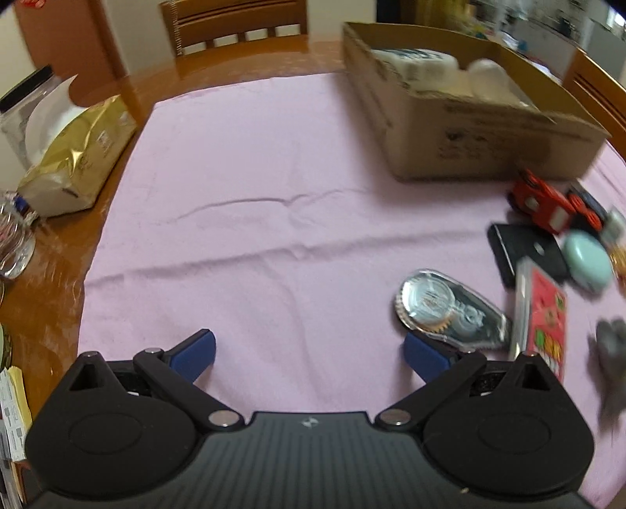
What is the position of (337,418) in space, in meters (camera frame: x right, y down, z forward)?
(0.006, 0.034, 0.058)

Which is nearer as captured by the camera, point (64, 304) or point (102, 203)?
point (64, 304)

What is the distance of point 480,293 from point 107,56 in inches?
89.87

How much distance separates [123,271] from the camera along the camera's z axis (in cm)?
18.1

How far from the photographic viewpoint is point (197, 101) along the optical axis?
30.3cm

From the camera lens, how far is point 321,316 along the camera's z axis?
6.30 inches

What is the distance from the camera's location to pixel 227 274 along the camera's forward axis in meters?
0.176

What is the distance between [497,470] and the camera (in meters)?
0.035

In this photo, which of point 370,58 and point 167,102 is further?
point 167,102

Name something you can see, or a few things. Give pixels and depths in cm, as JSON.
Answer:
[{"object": "pink cloth", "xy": [254, 204], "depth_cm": 20.5}]

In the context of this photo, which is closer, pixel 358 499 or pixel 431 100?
pixel 358 499

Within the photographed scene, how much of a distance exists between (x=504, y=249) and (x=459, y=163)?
7.5 centimetres

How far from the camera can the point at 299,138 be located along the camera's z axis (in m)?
0.244

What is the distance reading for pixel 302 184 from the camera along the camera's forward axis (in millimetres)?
213

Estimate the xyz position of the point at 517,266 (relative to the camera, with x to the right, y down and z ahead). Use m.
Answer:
(0.129, 0.002, 0.148)

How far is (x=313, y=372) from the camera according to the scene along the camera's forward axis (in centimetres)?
14.4

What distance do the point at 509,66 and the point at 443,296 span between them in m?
0.393

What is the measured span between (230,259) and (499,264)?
0.181 m
